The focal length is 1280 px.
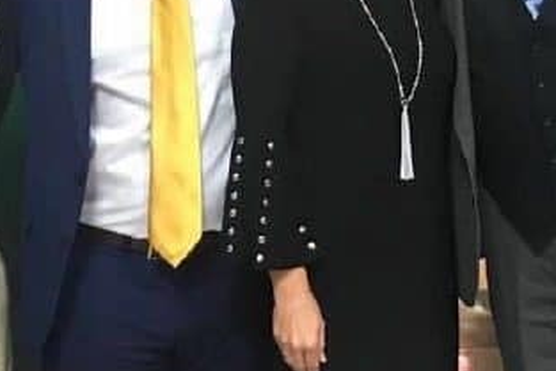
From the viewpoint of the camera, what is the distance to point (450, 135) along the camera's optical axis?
1881 mm

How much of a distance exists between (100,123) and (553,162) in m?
0.66

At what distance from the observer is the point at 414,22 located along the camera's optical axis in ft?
5.92

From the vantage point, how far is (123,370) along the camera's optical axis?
1.87 metres

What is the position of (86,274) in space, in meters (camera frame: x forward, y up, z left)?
(1.87, -0.13, 0.27)

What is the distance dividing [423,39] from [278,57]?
0.23 metres

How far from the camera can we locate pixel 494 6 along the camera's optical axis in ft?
6.06

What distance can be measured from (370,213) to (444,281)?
173 mm

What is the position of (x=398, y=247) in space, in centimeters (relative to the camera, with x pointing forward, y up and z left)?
(180, -9, -17)

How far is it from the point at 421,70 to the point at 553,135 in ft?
0.74

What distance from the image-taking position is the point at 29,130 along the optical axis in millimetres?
1856

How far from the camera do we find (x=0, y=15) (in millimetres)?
1828

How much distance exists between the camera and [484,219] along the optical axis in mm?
1979

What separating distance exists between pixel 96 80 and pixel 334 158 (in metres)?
0.36

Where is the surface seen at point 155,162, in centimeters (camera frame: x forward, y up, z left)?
(181, 3, 17)

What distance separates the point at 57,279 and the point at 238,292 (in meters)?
0.26

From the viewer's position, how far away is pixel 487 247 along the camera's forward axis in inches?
78.5

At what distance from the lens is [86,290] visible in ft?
6.14
